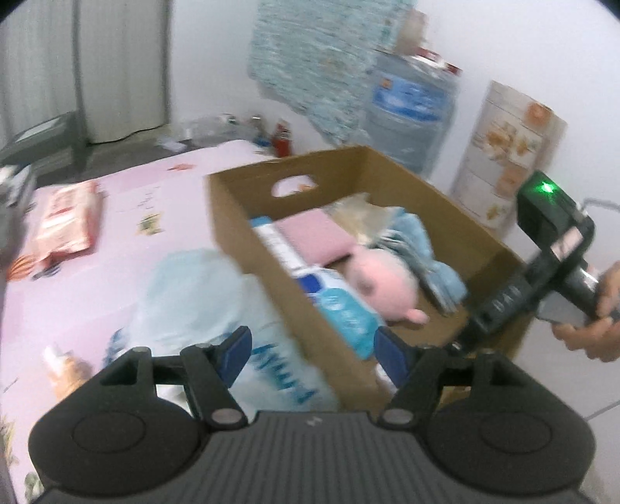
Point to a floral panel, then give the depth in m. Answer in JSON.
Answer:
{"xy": [512, 155], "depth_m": 0.539}

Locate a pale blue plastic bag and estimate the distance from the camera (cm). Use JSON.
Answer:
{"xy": [202, 295], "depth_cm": 22.6}

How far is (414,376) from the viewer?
78 millimetres

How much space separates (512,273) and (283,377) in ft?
1.088

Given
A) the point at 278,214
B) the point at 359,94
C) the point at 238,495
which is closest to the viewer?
the point at 238,495

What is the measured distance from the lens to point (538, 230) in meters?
0.182

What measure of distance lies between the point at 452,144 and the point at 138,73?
7.136 feet

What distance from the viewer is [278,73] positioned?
1.482m

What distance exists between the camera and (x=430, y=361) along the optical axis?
8.7 centimetres

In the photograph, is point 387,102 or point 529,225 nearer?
point 529,225

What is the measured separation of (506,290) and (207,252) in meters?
0.258

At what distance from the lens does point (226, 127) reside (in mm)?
1699

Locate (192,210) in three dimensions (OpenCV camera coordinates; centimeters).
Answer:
(-21.4, -9.7, 47.6)

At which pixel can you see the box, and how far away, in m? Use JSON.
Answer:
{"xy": [248, 233], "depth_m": 0.286}

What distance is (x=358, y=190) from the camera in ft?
1.748

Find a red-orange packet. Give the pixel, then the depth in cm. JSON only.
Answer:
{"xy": [66, 221], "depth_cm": 33.8}

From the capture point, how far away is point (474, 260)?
0.378 metres

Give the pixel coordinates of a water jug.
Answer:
(407, 113)

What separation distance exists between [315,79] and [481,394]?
61.23 inches

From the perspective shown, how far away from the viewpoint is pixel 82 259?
359 millimetres

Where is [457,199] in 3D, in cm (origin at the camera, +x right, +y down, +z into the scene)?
(41.7, -19.0, 74.6)

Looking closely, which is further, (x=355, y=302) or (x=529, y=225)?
(x=355, y=302)
